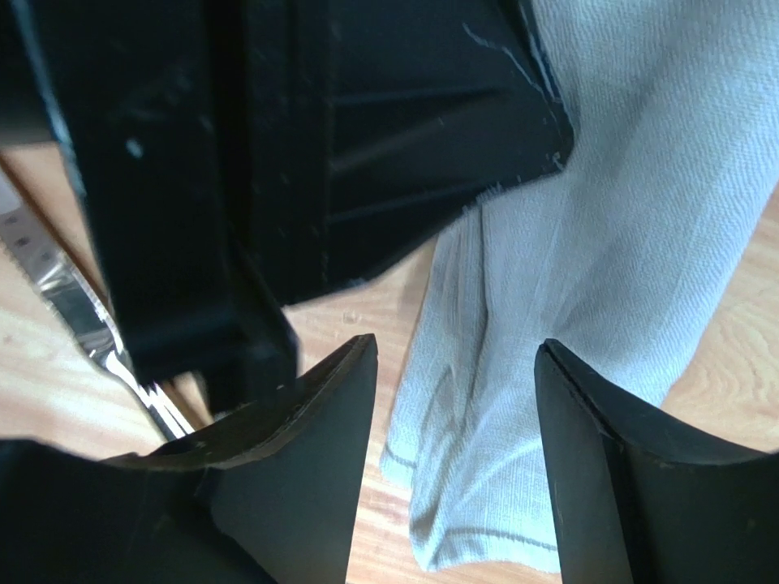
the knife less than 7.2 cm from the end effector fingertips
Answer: no
